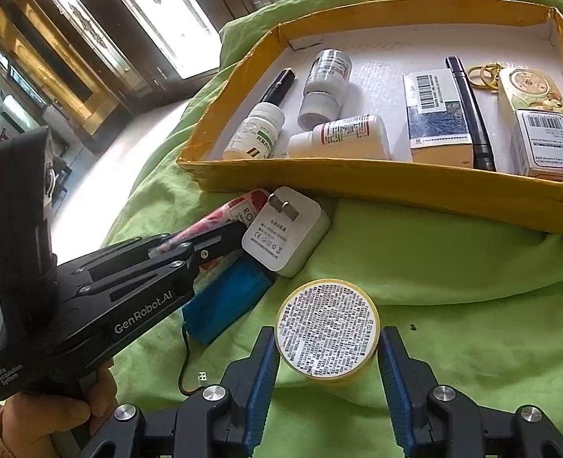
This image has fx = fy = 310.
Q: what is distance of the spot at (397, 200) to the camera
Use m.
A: 0.161 m
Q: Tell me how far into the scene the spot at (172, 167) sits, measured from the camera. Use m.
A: 0.295 m
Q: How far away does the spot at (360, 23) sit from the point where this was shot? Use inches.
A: 10.8 in
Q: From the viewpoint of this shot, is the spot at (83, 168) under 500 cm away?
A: yep
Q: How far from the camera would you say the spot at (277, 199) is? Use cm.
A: 19.7 cm
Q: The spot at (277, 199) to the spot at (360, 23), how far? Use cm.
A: 23.9 cm
